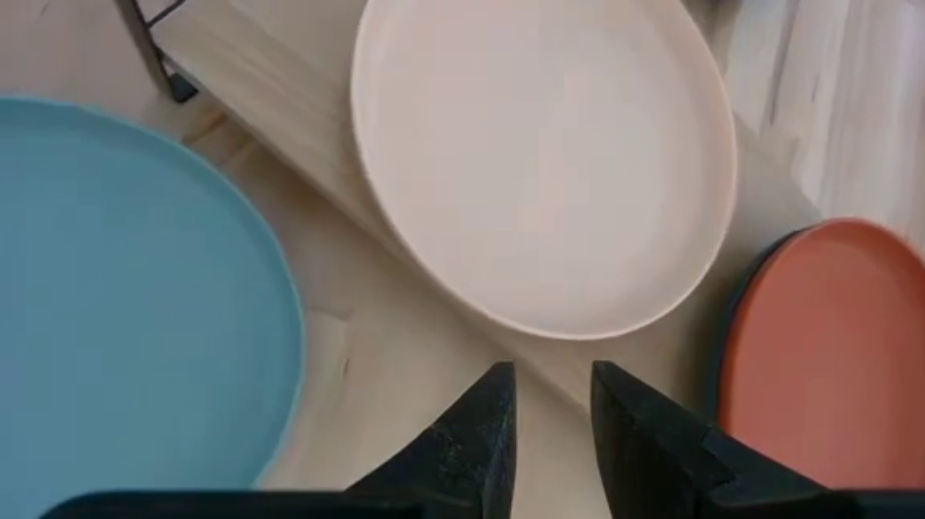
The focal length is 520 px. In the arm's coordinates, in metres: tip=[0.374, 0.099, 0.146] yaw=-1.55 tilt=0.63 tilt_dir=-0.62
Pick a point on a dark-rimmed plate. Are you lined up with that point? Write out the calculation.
Dark-rimmed plate: pixel (730, 377)
Where the gripper would land if lowered vertically: (403, 367)
Gap right in the image ≈ 0.133 m
Gap up in the image ≈ -0.004 m
Image right, in the arm's axes = (cos(yaw), sin(yaw)) = (cos(-1.55), sin(-1.55)) = (0.021, -1.000)
Image up, in the arm's axes = (-sin(yaw), cos(yaw)) = (1.000, 0.021)
Move = gap right * image right + gap up * image up = 0.133 * (0.021, -1.000) + (-0.004) * (1.000, 0.021) = (-0.001, -0.133) m
Goal = tip + move = (0.374, 0.099) + (-0.001, -0.133) = (0.373, -0.034) m
Length of the move = sqrt((-0.001)^2 + (-0.133)^2) = 0.133 m
Lined up (within 0.02 m)? 0.133 >= 0.02, so no
